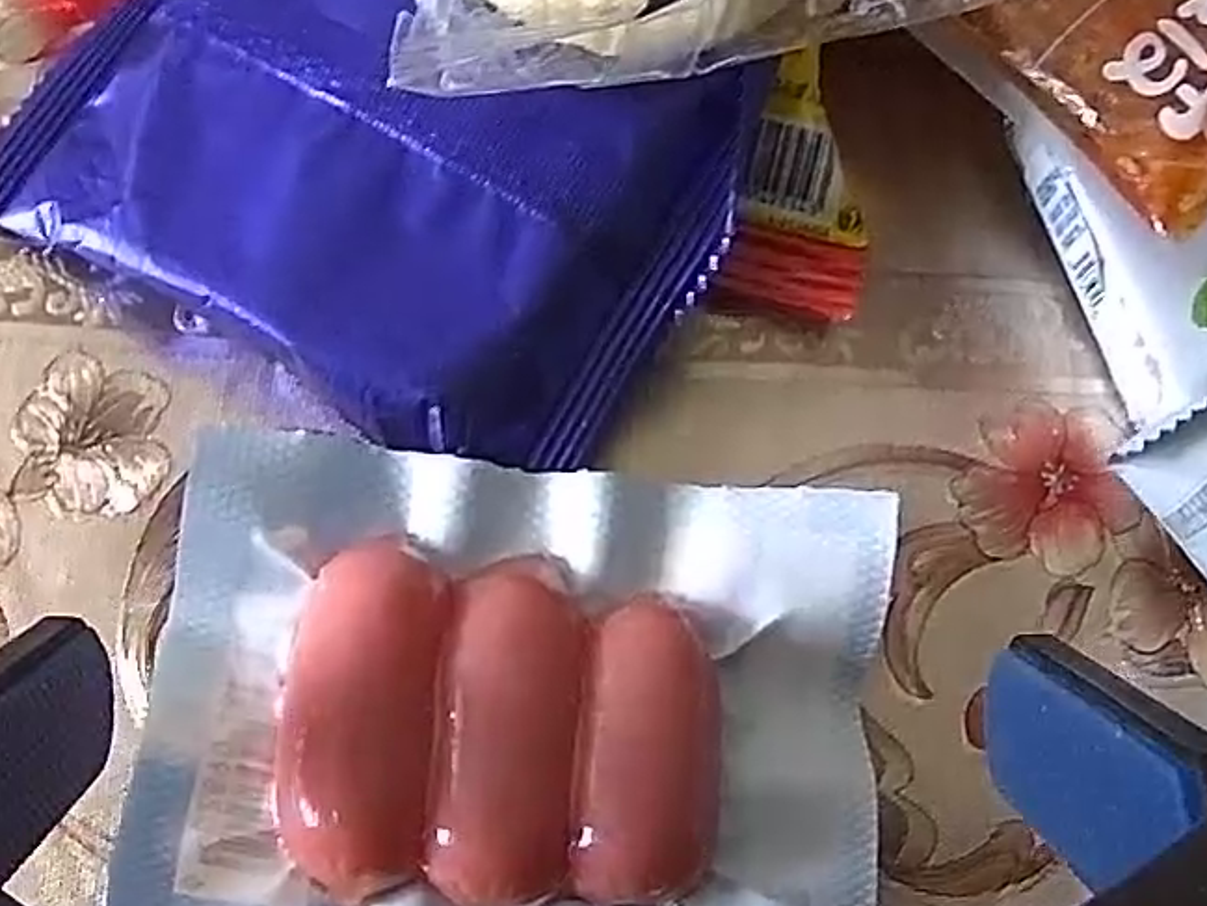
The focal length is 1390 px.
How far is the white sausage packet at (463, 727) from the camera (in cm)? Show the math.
Real span ≈ 9.0 cm
Edge pixels: (147, 696), (871, 769)
Span in the image = √((871 - 147)² + (769 - 696)²) = 728 px
Distance = focal length × real span / span in the image = 1390 × 9.0 / 728 = 17.2 cm
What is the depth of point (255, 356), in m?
0.195
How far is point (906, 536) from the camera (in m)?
0.189
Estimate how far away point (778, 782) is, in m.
0.163
